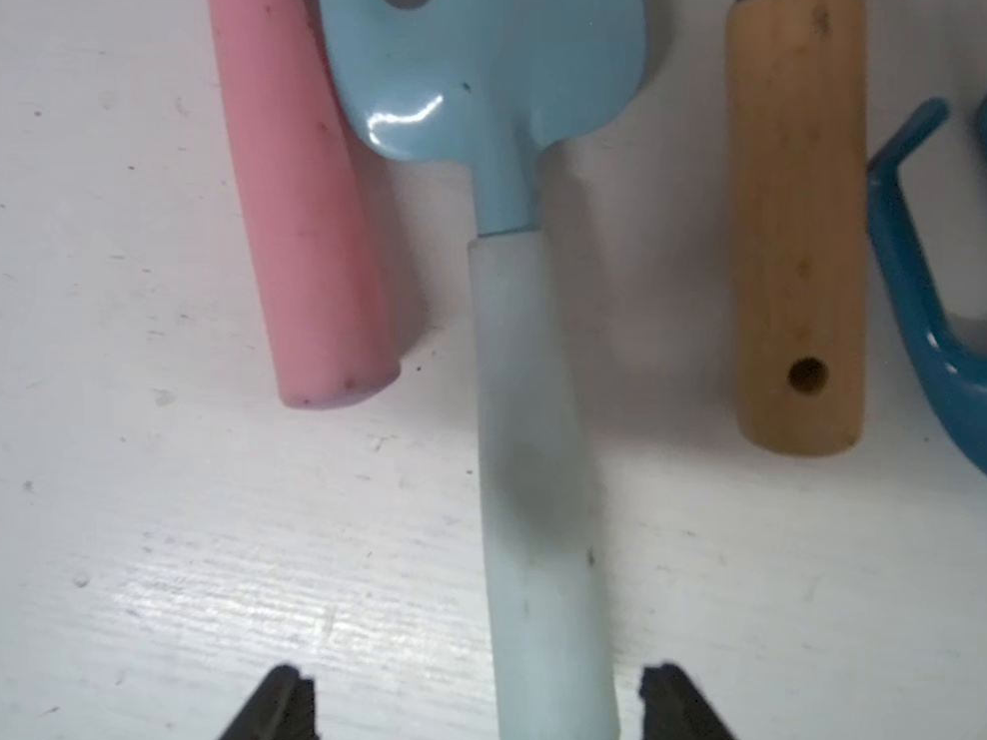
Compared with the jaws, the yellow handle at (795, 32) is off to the right.
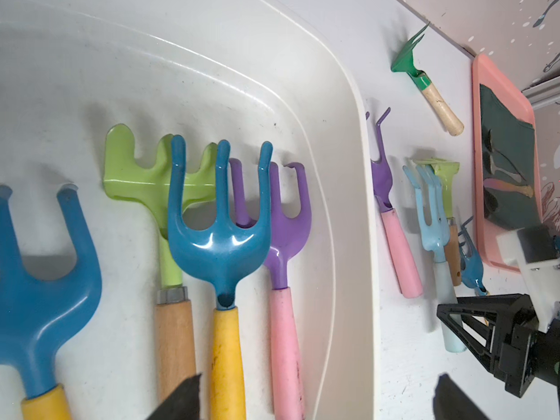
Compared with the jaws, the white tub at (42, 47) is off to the left.
